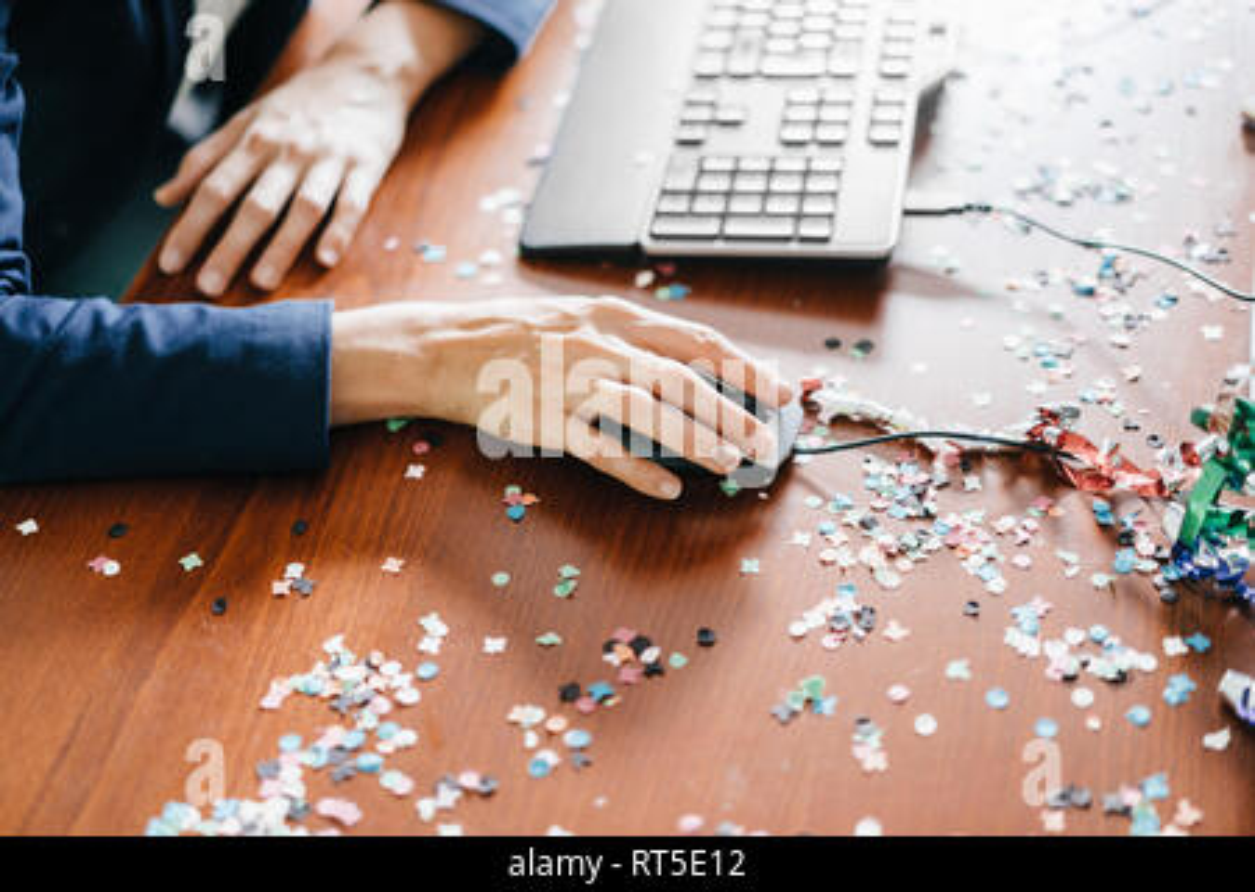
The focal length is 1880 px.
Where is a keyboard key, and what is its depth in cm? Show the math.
Pixel: (759, 229)
Edge pixels: (723, 229), (796, 229)
Span in pixels = 796 - 723 = 73 px
Real span ~ 3.4 cm
Distance = focal length * real span / span in pixels = 1880 * 3.4 / 73 = 87.6 cm
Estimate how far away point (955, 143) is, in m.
0.947
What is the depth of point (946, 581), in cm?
76.2
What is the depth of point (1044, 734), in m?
0.714
